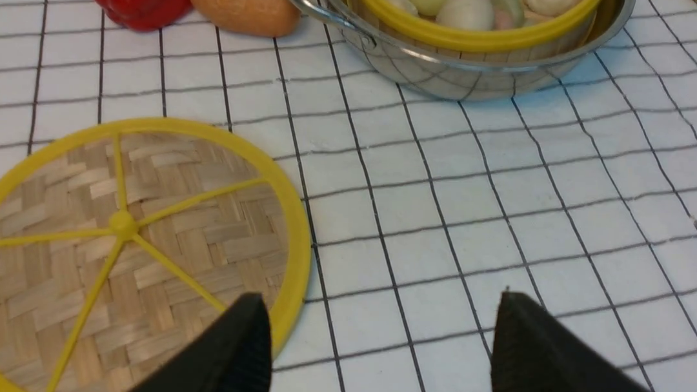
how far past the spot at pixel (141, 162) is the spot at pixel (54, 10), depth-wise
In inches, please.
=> 4.4
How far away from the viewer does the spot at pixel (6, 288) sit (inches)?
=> 13.7
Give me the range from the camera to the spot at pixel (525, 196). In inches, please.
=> 17.0
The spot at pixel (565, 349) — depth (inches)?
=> 3.6
